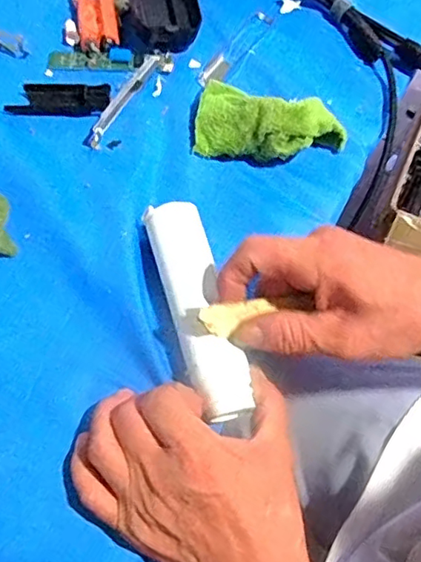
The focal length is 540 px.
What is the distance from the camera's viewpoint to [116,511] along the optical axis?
0.904 feet

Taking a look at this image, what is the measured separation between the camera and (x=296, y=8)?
0.469 m

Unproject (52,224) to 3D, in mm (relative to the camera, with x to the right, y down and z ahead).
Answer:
(-104, -37, 357)

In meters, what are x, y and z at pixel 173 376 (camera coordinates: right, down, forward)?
(-0.022, 0.058, 0.325)

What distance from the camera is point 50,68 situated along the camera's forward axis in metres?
0.423

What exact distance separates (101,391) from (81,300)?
0.060 m

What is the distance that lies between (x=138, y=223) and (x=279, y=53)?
0.655 ft

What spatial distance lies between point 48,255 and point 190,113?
15.2 cm

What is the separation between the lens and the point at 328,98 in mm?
426

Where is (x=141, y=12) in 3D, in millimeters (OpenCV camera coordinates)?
(-56, -213, 447)

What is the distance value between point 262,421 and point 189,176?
18.1 centimetres

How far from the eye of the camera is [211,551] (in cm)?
26.4

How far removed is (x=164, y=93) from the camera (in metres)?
0.425

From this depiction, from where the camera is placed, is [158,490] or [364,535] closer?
[158,490]

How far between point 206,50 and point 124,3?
78mm

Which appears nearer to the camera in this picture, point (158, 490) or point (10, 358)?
point (158, 490)

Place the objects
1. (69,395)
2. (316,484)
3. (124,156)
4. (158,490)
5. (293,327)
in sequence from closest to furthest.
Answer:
(158,490), (293,327), (69,395), (124,156), (316,484)

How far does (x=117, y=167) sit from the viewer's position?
388 mm

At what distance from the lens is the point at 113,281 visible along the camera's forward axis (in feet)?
1.129

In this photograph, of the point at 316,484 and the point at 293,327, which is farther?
the point at 316,484

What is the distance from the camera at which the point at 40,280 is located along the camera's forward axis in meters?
0.349

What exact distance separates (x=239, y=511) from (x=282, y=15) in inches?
15.52

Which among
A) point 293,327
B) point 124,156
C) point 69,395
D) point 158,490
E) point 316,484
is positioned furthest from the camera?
point 316,484
